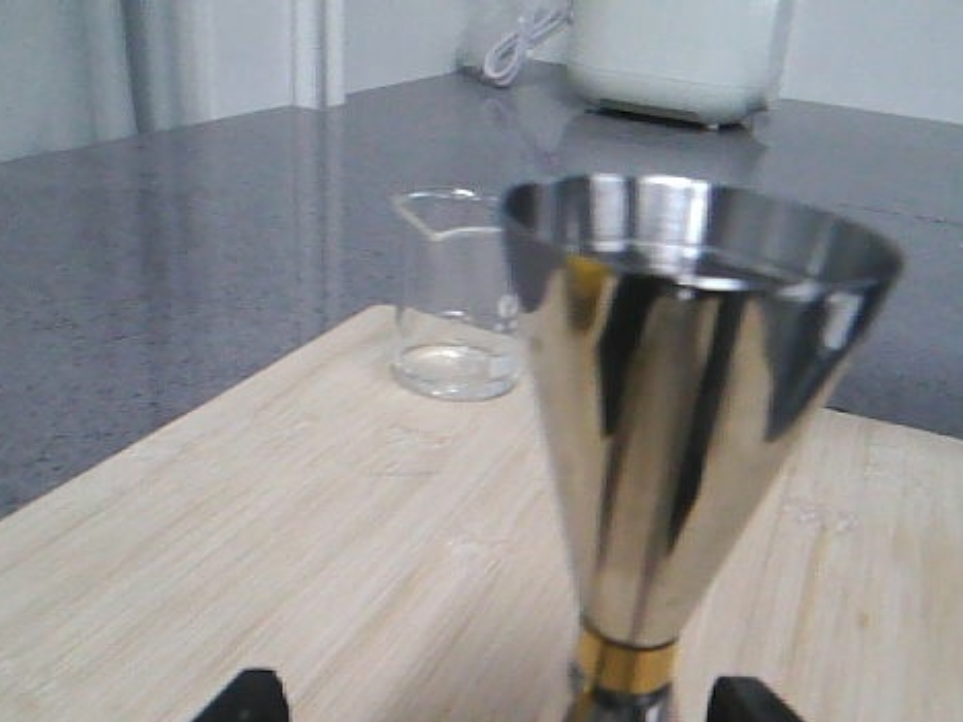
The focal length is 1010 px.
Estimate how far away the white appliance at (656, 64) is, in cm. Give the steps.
Actual span ≈ 21.0 cm
Opposite edges: (566, 64), (782, 64)
Span in pixels = 782 − 566 = 216 px
Depth = focal length × actual span ÷ span in pixels = 1010 × 21.0 ÷ 216 = 98.2 cm
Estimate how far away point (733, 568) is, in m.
0.270
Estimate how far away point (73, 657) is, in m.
0.213
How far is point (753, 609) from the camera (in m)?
0.255
